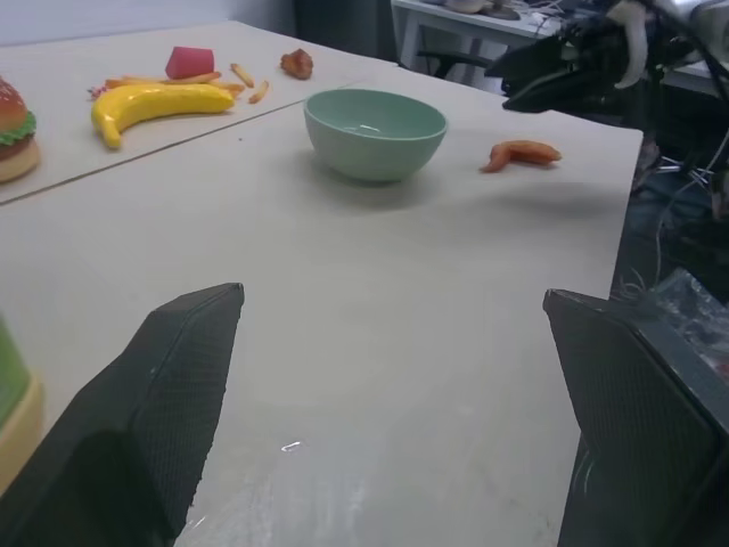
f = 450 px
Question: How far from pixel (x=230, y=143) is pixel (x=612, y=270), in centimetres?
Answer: Approx. 35.7 cm.

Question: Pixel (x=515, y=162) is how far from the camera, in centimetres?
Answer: Approx. 48.3 cm.

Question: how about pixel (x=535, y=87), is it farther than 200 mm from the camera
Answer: Yes.

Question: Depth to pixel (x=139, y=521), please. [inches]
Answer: Approx. 2.4 in.

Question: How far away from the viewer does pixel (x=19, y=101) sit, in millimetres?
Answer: Approx. 331 mm.

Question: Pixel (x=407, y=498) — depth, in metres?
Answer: Approx. 0.190 m.

